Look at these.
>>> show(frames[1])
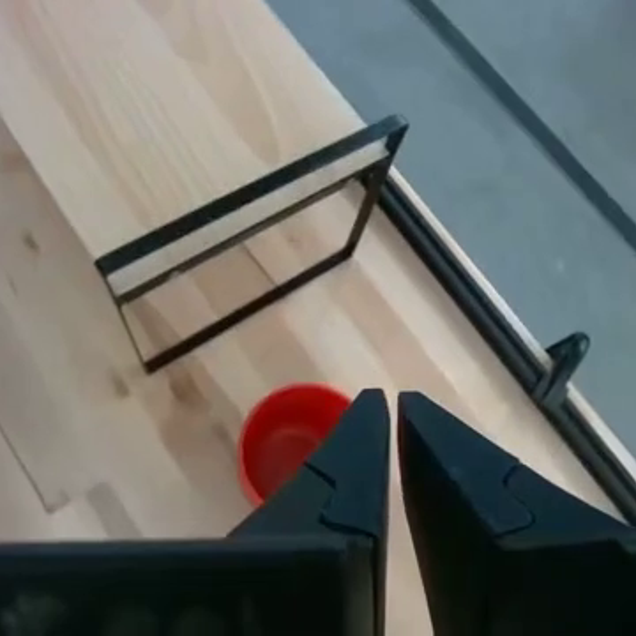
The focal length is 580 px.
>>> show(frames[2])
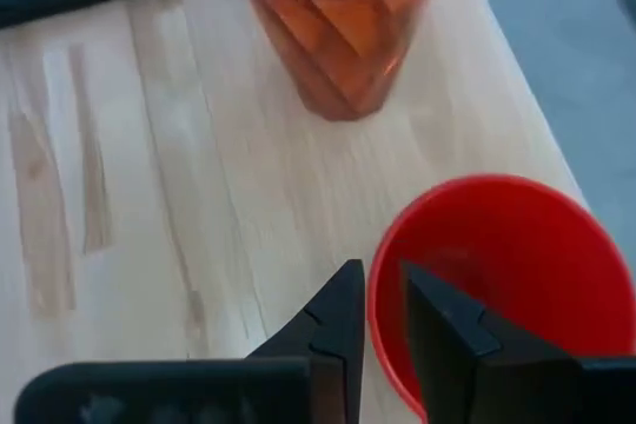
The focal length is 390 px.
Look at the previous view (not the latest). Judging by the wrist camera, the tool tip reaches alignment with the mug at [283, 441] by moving down.
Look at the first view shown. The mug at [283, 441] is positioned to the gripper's left.
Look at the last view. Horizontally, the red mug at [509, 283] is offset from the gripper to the right.
